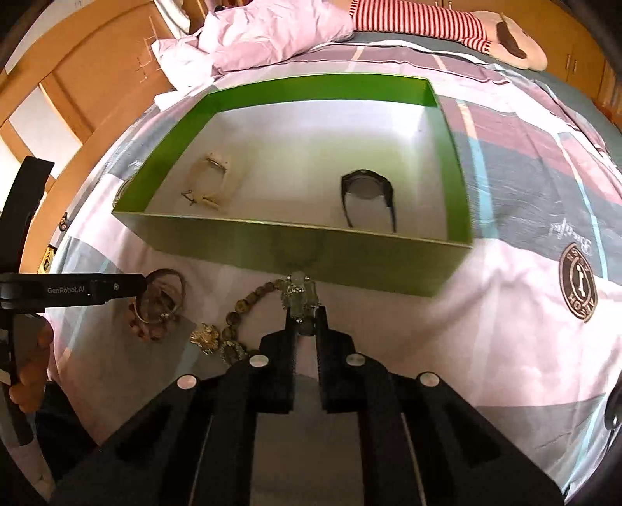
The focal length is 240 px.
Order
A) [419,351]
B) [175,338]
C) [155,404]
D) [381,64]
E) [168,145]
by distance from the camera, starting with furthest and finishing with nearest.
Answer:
[381,64], [168,145], [175,338], [419,351], [155,404]

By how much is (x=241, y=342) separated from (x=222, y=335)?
0.052 ft

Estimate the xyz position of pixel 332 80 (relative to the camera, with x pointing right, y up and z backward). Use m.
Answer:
(0.027, 0.185, -0.207)

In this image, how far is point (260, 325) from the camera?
6.60 inches

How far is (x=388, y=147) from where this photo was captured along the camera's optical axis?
0.749 ft

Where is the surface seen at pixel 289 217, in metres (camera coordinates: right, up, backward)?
(-0.015, 0.032, -0.207)

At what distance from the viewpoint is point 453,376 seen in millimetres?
122

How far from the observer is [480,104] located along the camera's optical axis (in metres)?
0.253

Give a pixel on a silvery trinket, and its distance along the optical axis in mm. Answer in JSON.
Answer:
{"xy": [297, 294], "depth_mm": 121}

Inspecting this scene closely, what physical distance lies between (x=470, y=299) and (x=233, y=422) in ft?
0.545

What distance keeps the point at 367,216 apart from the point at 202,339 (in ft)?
0.533

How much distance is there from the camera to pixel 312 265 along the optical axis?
0.151 metres

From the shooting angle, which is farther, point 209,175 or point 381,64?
point 381,64

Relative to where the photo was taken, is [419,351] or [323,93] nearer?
[419,351]

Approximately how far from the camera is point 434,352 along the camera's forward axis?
13.3 centimetres

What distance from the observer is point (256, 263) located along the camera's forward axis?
0.173m

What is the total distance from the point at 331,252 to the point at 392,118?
20.2 centimetres

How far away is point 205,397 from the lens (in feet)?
0.209
